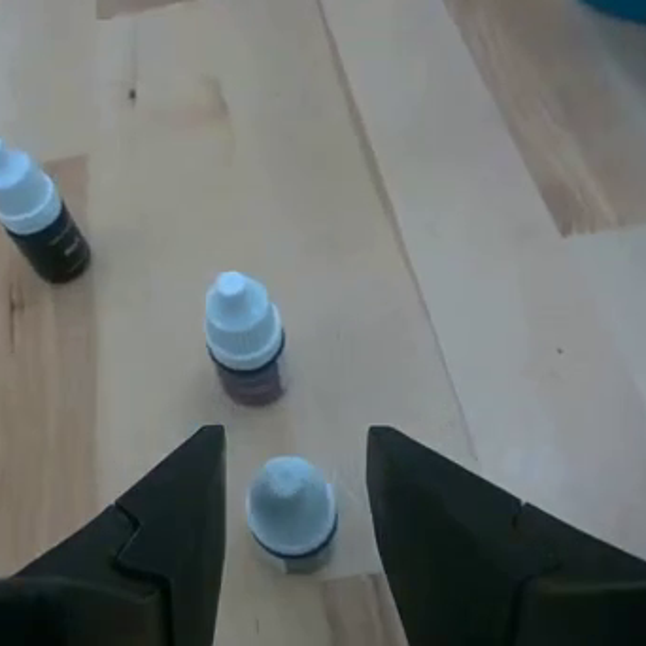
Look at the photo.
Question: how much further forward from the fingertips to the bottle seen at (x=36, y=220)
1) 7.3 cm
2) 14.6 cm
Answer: 1) 7.3 cm

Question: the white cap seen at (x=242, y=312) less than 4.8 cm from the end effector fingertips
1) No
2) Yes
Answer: 2) Yes

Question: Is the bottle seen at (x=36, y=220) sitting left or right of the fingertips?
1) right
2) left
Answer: 2) left

